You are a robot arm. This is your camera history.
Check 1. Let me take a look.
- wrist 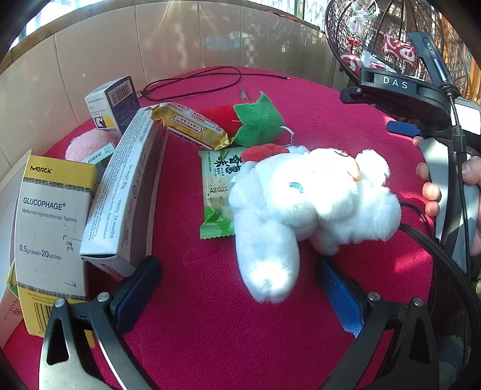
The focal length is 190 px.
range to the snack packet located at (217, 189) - 5 inches.
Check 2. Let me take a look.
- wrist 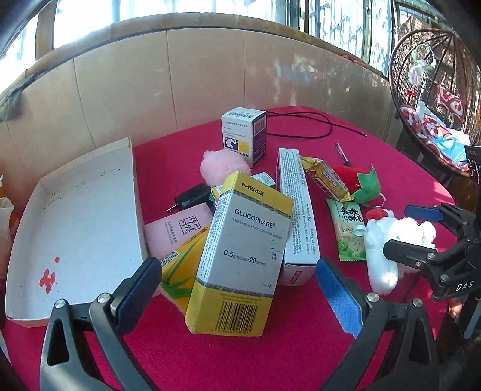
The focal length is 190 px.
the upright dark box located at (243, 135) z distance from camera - 10 inches.
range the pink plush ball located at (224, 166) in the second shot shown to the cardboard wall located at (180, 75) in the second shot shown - 11 inches.
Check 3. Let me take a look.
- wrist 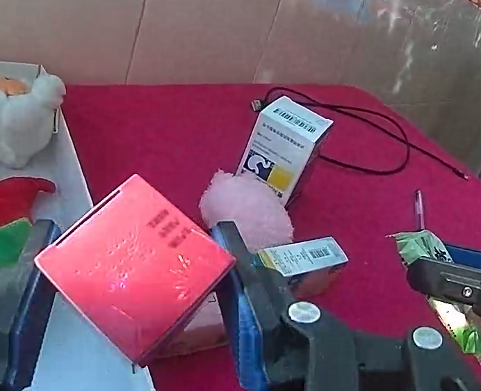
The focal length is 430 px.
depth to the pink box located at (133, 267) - 4 inches.
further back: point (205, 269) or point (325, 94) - Point (325, 94).
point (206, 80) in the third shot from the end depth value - 14 inches.
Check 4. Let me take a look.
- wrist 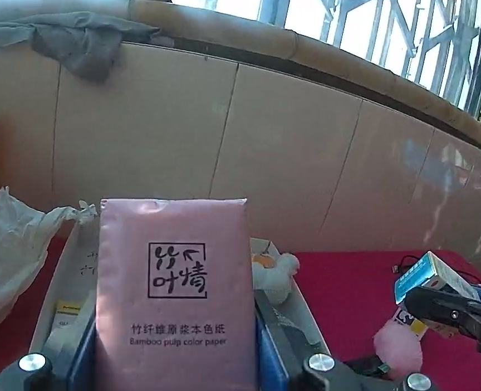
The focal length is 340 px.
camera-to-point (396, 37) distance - 28 inches.
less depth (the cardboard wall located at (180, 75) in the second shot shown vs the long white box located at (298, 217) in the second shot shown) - The long white box.
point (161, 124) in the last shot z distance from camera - 15 inches.
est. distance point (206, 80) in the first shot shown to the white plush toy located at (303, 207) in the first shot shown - 16 inches.
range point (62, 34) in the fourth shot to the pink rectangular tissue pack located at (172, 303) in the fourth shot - 13 inches.
